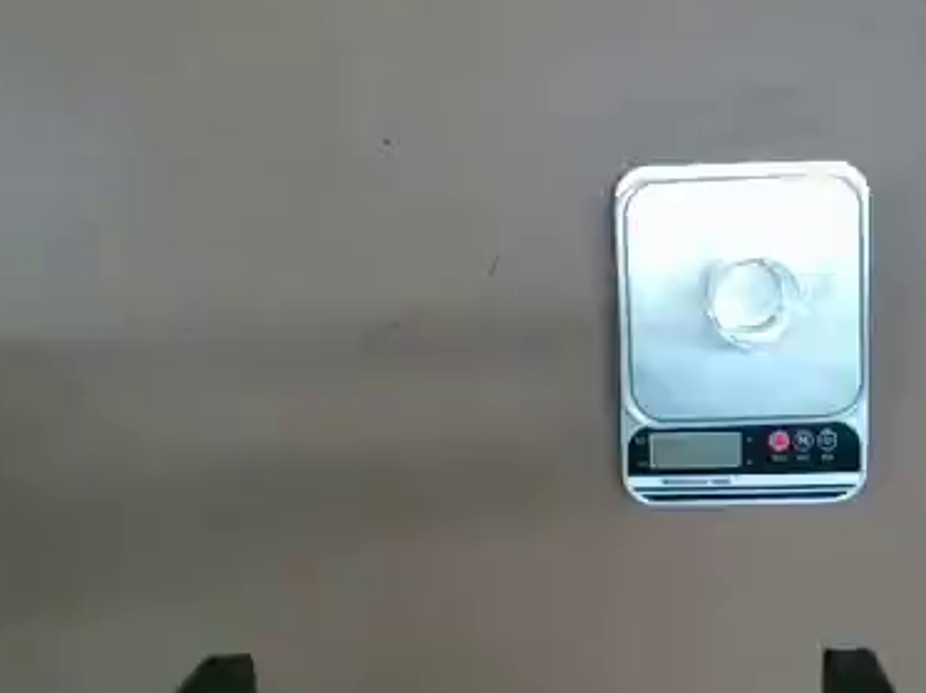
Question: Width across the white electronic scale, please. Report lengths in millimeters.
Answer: about 143 millimetres

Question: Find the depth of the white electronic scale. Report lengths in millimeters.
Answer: about 561 millimetres

